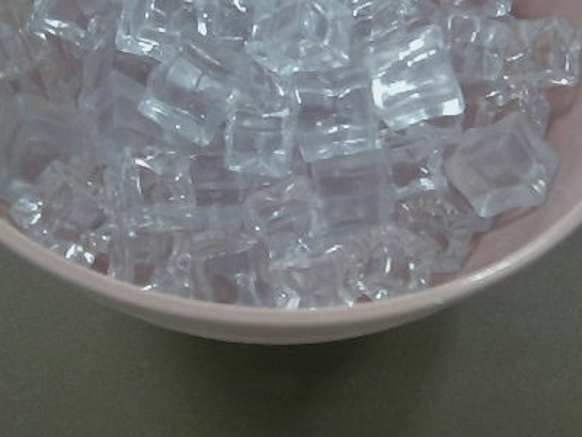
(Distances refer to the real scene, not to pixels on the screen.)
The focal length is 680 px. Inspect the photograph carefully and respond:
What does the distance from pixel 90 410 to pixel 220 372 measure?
41mm

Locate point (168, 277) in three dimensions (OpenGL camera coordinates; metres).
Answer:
(-0.032, -0.015, -0.183)

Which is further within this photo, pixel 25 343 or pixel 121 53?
pixel 25 343

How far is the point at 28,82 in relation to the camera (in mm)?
195

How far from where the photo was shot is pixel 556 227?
0.145 m

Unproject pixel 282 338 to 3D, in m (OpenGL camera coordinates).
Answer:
(-0.002, -0.027, -0.153)

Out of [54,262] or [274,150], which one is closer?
[54,262]

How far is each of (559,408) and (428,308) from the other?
0.118 metres

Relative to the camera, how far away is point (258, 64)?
20.3cm

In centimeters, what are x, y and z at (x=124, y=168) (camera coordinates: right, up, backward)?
(-4.5, 1.4, -18.7)

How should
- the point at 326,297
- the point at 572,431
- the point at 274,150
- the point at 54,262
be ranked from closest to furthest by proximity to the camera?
the point at 54,262
the point at 326,297
the point at 274,150
the point at 572,431

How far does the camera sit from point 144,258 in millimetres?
182

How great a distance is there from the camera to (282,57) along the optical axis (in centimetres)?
20.3

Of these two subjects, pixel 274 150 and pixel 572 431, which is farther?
pixel 572 431

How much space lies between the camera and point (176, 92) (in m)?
0.197

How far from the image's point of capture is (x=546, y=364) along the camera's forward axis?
236 millimetres

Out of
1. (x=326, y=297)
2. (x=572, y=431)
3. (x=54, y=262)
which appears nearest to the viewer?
(x=54, y=262)

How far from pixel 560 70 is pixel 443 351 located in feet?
0.338

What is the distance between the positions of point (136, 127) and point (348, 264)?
2.81 inches

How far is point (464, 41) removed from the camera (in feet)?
0.676

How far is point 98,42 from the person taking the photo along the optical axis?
0.673 feet

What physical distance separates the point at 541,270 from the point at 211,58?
0.479ft

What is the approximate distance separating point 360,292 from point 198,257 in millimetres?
44
